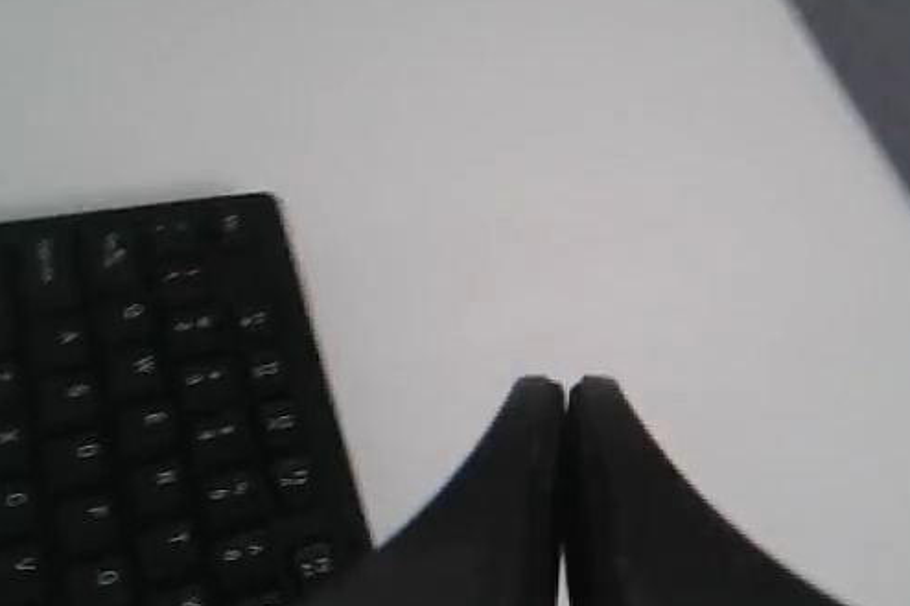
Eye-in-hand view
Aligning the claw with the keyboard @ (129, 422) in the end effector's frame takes 130 mm left and 79 mm down.
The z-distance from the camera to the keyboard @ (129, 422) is 282 mm.
